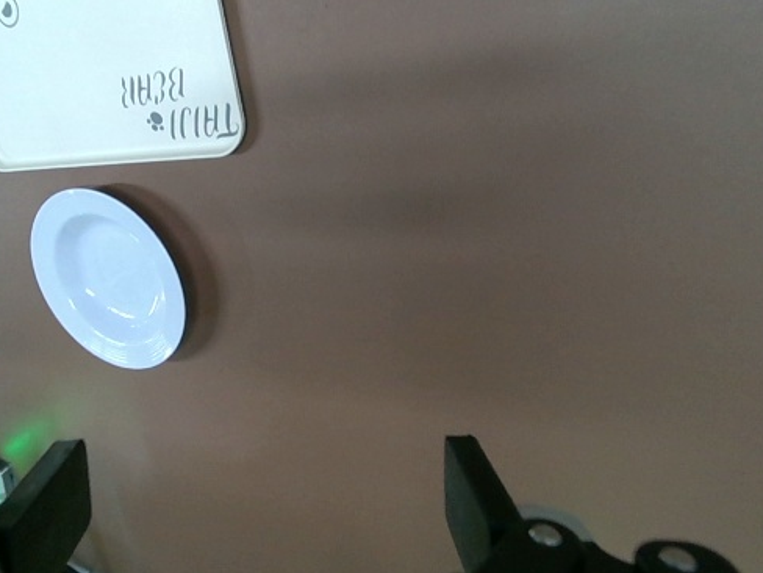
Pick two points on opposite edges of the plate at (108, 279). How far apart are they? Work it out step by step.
Real size ≈ 21.2 cm
Edges: (64, 191), (151, 365)
Size in pixels = √((151 − 64)² + (365 − 191)²) = 195 px
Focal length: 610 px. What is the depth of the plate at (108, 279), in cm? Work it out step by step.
Distance = focal length × real size / size in pixels = 610 × 21.2 / 195 = 66.3 cm
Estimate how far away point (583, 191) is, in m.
0.443
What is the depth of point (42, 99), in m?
0.653
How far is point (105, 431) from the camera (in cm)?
83.2
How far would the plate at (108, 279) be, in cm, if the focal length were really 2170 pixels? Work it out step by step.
Distance = focal length × real size / size in pixels = 2170 × 21.2 / 195 = 235.9 cm
